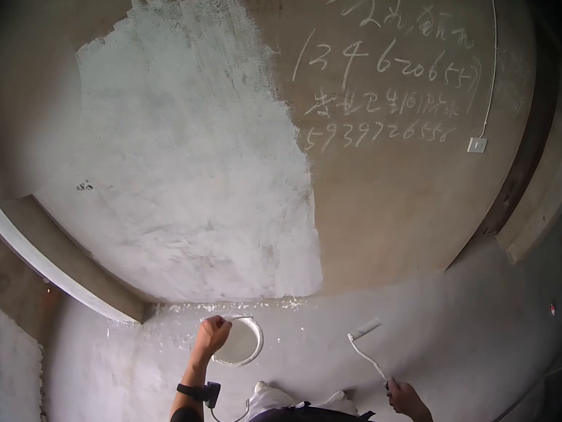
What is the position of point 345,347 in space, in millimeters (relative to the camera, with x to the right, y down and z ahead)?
(479, 965, 1341)

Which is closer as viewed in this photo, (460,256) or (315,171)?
(315,171)

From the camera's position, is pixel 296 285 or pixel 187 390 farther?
pixel 296 285

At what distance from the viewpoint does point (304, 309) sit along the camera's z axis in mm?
1591

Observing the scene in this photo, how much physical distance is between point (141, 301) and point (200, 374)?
5.334 feet

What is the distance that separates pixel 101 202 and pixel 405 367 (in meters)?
2.06

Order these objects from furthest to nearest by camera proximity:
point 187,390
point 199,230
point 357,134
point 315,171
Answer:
point 199,230 → point 315,171 → point 357,134 → point 187,390

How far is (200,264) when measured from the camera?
121.2 cm

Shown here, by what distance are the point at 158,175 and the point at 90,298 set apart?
4.467ft

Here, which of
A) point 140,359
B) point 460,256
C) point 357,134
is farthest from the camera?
point 460,256

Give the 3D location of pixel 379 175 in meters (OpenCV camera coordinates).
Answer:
(0.400, -0.146, 0.840)

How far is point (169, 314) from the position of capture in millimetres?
1644

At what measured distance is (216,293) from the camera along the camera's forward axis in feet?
4.94

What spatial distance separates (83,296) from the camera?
110.1 centimetres

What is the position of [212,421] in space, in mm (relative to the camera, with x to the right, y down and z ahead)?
(-156, 496, 332)

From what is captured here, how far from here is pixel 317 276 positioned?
138.9 cm

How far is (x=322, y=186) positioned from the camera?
33.31 inches

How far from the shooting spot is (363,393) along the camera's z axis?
1022 millimetres

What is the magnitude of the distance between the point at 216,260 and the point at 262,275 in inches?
11.92

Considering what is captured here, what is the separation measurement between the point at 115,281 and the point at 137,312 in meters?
0.39

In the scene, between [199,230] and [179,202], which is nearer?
[179,202]

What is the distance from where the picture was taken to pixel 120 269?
128.0 cm

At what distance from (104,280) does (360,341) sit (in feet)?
6.59
